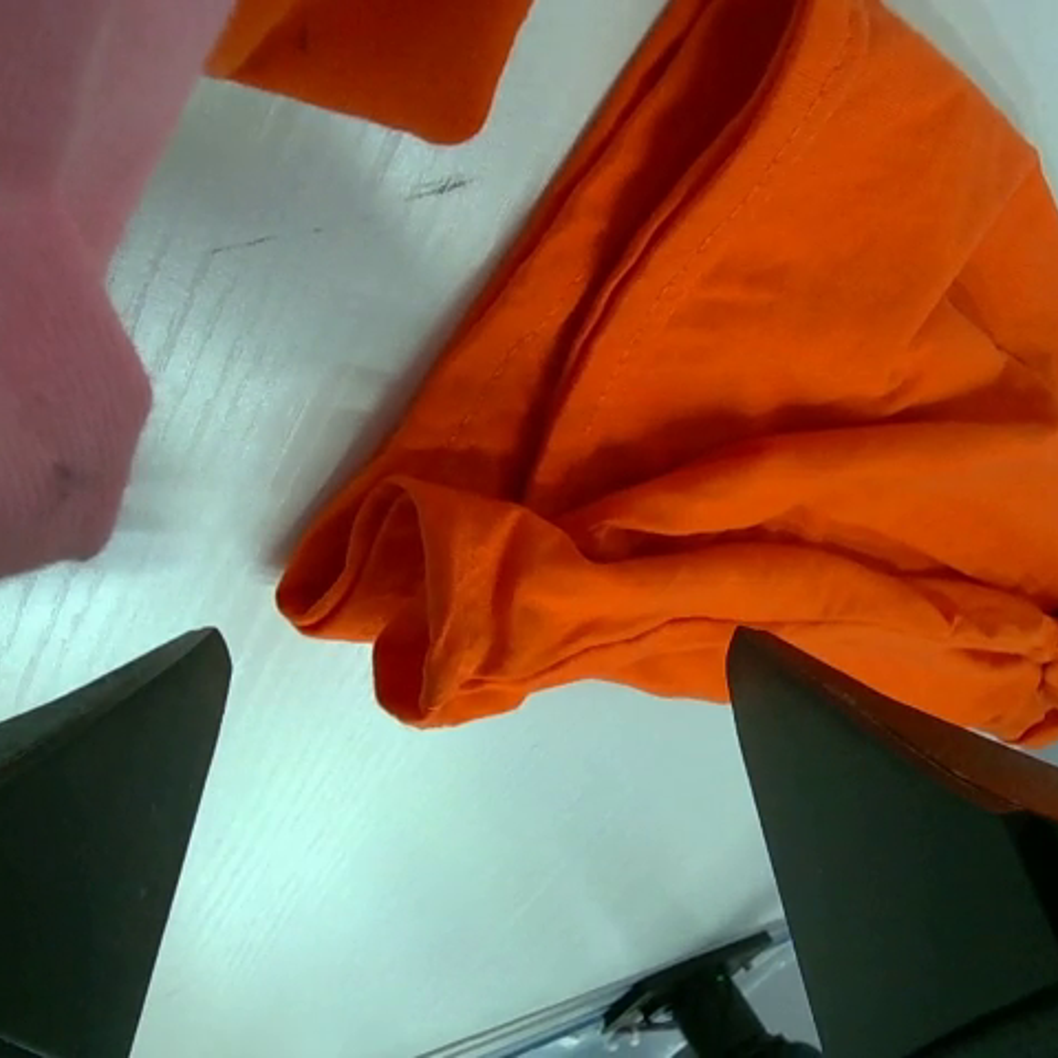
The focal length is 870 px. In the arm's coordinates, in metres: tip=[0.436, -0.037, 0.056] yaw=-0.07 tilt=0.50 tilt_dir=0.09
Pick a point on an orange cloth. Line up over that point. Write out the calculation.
Orange cloth: at (790, 375)
Spot straight below the gripper: (449, 603)
Gap right in the image ~ 0.089 m
Gap up in the image ~ 0.010 m
Image right, in the arm's axes = (cos(yaw), sin(yaw)) = (cos(-0.07), sin(-0.07)) = (0.998, -0.070)
Image up, in the arm's axes = (-sin(yaw), cos(yaw)) = (0.070, 0.998)
Move = gap right * image right + gap up * image up = 0.089 * (0.998, -0.070) + 0.010 * (0.070, 0.998) = (0.090, 0.004) m
Goal = tip + move = (0.436, -0.037) + (0.090, 0.004) = (0.526, -0.033) m
Distance to move = sqrt(0.090**2 + 0.004**2) = 0.090 m
Lined up to begin with (within 0.02 m)? 0.090 >= 0.02, so no
